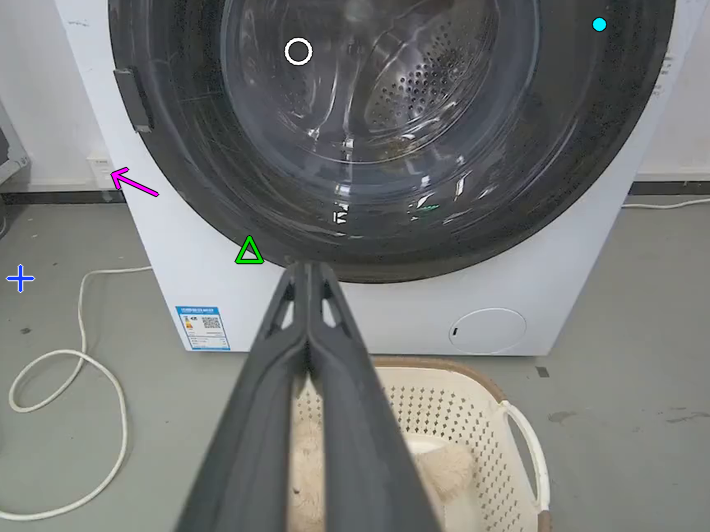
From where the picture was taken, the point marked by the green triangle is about 482 mm away.
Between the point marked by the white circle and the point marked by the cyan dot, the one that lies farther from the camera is the point marked by the white circle.
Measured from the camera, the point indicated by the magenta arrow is 1024 mm away.
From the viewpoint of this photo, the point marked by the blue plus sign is 861 mm away.
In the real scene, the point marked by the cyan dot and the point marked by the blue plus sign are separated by 1142 mm, point to point.
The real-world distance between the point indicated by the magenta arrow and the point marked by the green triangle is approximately 789 mm.
